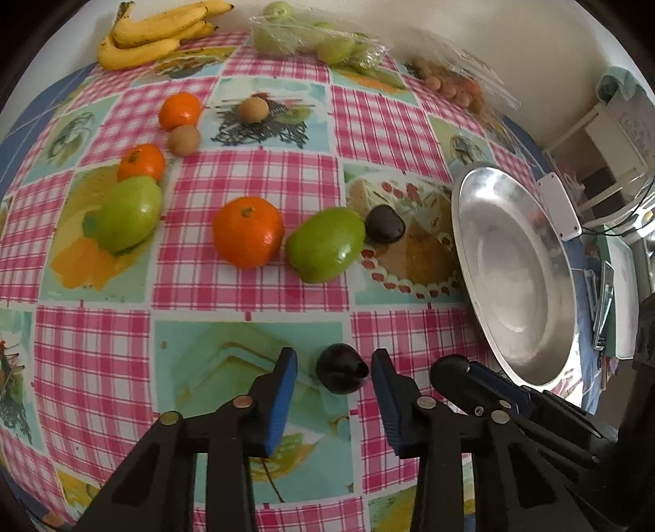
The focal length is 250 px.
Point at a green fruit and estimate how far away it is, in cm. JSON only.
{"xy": [324, 246], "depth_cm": 12.8}
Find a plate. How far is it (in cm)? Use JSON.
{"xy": [512, 257], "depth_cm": 22.3}
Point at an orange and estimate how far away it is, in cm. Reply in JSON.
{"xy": [249, 228], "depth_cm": 11.7}
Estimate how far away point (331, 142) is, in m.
0.190
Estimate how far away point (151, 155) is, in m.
0.117
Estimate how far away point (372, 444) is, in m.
0.134
